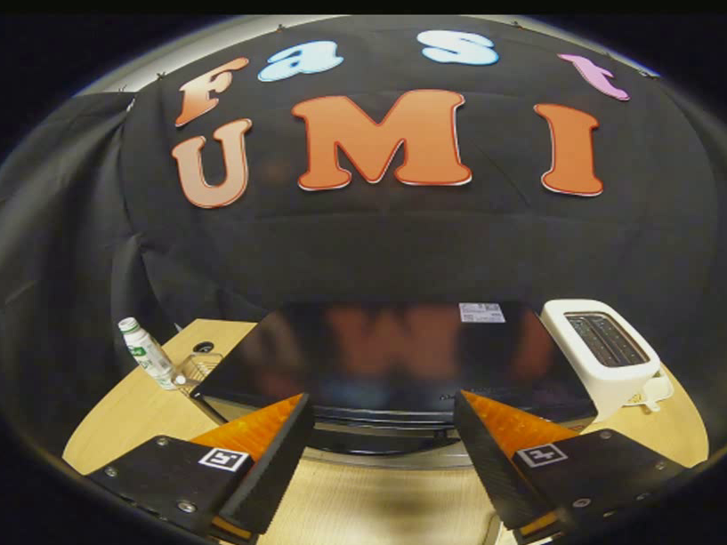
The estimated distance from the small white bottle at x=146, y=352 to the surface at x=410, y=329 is 50.6 centimetres.
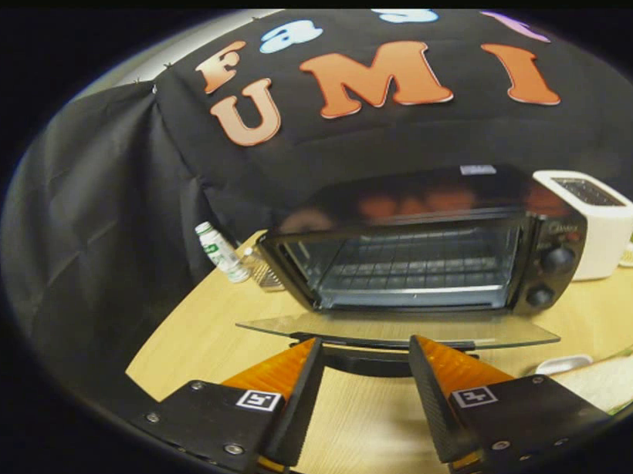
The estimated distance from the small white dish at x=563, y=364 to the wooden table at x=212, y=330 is 63.9 centimetres.
